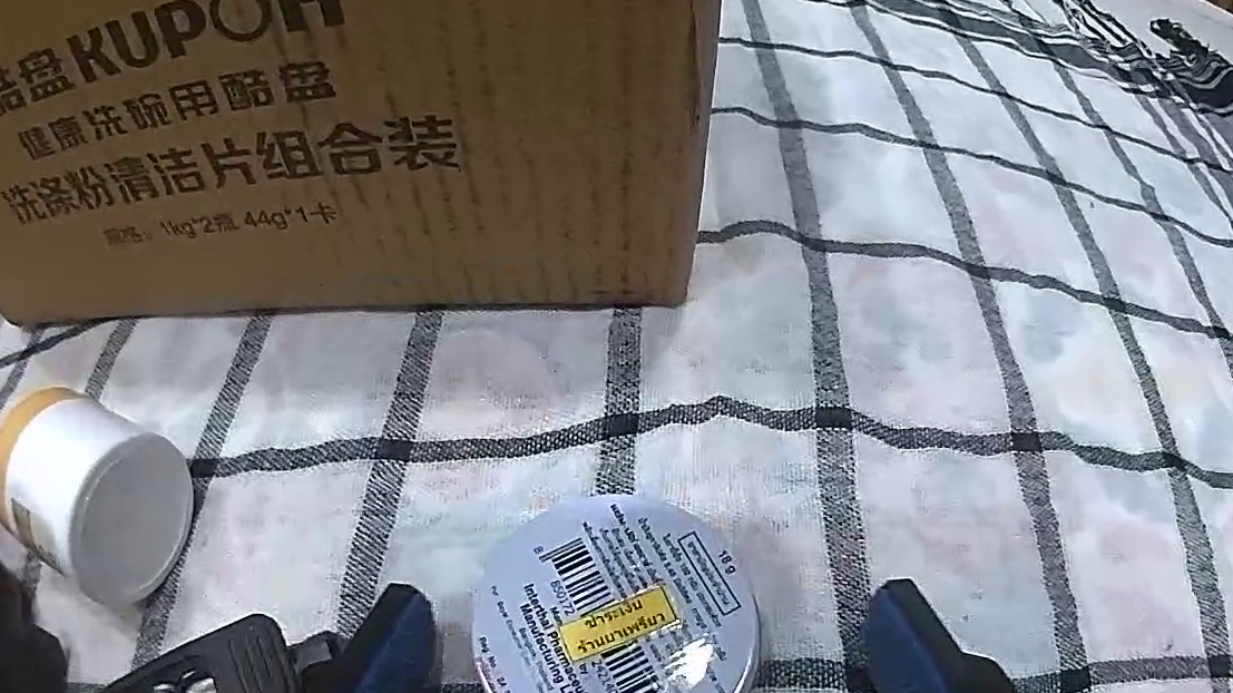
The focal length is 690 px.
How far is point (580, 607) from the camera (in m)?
0.111
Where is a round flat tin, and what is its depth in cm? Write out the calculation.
Location: (619, 638)
Edge pixels: (473, 638), (759, 638)
Apparent size = 759 - 473 = 286 px
Actual size ~ 4.7 cm
Depth = focal length * actual size / apparent size = 690 * 4.7 / 286 = 11.3 cm
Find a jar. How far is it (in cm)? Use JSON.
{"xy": [93, 484], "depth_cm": 10.1}
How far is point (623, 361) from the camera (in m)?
0.157
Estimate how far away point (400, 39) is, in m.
0.097
